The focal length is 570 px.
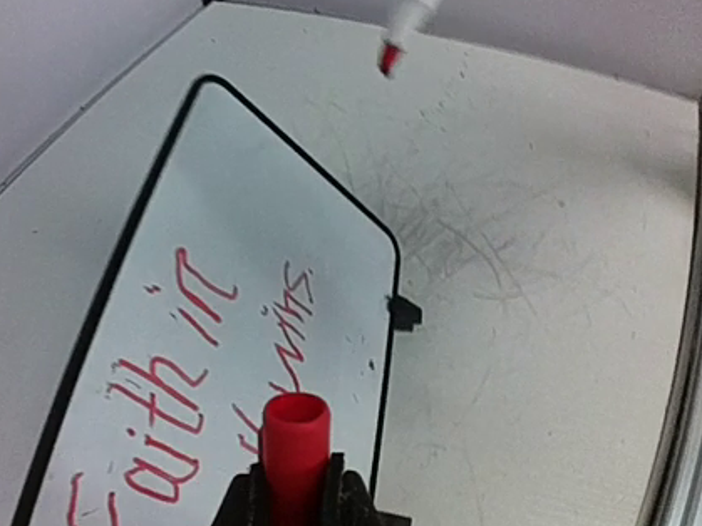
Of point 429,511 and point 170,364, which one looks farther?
point 429,511

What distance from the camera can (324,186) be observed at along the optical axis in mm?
380

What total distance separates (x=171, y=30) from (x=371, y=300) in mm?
609

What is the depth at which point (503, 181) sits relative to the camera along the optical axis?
51.5 cm

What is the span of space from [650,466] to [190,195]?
0.351 m

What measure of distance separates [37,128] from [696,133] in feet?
2.562

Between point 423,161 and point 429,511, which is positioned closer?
point 429,511

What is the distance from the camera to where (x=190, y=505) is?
231mm

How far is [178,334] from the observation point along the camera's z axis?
25.2cm

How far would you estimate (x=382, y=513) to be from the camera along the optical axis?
13.48 inches

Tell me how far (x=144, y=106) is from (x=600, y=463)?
0.605m

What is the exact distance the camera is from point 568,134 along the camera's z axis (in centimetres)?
54.7

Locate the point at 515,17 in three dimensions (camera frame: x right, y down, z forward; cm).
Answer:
(20.5, -29.2, 62.9)

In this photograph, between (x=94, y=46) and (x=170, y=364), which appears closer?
(x=170, y=364)

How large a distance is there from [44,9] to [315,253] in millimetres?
504

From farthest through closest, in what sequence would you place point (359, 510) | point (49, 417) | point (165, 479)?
point (165, 479) → point (49, 417) → point (359, 510)

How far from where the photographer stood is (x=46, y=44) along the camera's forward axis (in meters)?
0.594

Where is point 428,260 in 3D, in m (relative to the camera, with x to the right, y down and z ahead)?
(0.064, -0.002, 0.472)

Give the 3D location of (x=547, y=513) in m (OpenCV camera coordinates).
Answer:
(0.131, 0.167, 0.342)

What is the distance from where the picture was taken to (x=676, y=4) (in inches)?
20.27

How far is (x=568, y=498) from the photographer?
1.135 ft

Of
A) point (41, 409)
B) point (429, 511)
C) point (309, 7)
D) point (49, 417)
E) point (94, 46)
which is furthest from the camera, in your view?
point (309, 7)

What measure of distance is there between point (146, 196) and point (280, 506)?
0.672 feet
